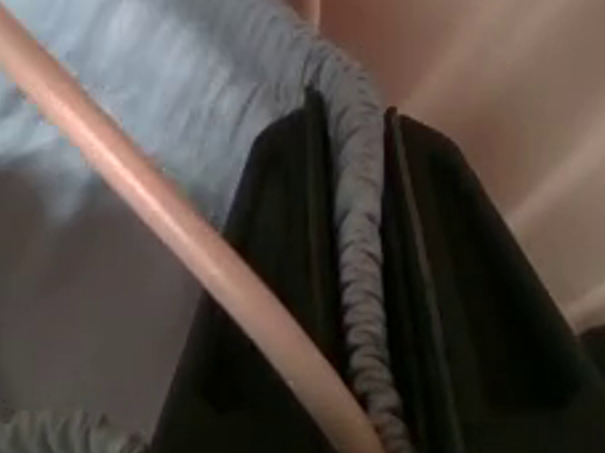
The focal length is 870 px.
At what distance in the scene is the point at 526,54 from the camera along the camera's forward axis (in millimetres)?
733

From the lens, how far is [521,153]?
0.889 metres

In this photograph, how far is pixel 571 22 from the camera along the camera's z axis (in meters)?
0.688

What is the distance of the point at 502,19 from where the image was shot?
27.09 inches
